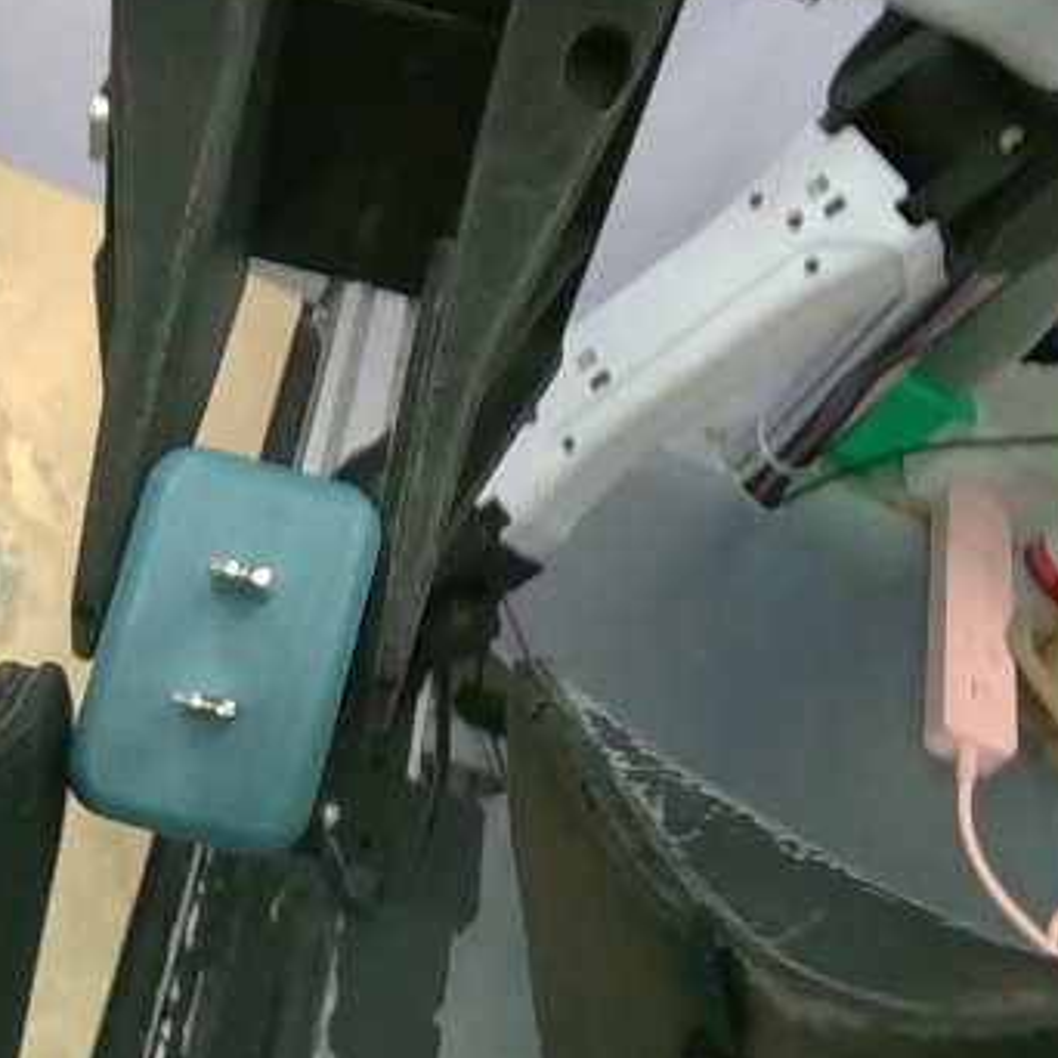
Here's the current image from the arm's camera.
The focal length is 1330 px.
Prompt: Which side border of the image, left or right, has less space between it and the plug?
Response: Left

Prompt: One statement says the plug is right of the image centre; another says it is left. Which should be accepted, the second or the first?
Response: The second

